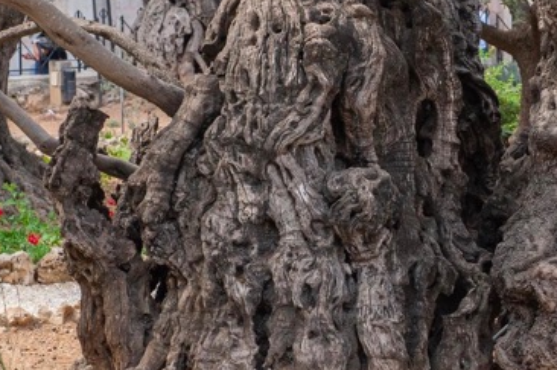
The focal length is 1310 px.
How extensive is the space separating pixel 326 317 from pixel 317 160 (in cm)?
74

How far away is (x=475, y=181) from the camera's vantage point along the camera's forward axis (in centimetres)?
702

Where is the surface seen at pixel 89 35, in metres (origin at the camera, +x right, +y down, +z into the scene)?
(-0.89, -0.70, 6.16)

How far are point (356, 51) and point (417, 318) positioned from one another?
1.29 m

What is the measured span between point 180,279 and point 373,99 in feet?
4.11

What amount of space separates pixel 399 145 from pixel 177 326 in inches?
53.6

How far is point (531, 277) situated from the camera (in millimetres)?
6083

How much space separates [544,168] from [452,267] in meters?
0.69

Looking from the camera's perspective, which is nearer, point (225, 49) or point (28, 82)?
point (225, 49)

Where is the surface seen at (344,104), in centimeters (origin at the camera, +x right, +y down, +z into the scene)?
(31, -38, 611)

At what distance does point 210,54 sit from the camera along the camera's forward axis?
675 cm

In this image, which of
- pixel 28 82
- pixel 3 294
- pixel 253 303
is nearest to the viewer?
pixel 253 303

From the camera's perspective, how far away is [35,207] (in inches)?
481

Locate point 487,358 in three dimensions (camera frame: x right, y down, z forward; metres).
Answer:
(1.00, 0.83, 6.27)

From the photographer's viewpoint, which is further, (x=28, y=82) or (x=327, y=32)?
(x=28, y=82)

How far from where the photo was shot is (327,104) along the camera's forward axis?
6044 mm

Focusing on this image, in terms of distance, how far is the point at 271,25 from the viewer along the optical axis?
6177mm

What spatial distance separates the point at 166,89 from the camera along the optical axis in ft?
21.6

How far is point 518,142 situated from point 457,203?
59cm

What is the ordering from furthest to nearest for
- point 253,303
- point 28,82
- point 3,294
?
point 28,82 > point 3,294 > point 253,303

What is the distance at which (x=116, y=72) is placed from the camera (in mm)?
6288

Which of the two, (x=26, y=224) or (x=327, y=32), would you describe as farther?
(x=26, y=224)

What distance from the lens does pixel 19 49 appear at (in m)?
25.2
